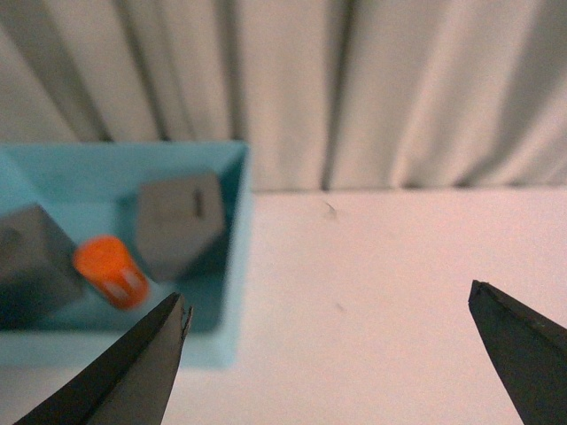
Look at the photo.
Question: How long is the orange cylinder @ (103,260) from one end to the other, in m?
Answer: About 0.089 m.

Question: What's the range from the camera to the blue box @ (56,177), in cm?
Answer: About 45.1 cm.

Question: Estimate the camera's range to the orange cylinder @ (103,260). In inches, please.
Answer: About 13.2 in.

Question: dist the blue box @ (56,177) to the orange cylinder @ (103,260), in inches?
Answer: About 7.5 in.

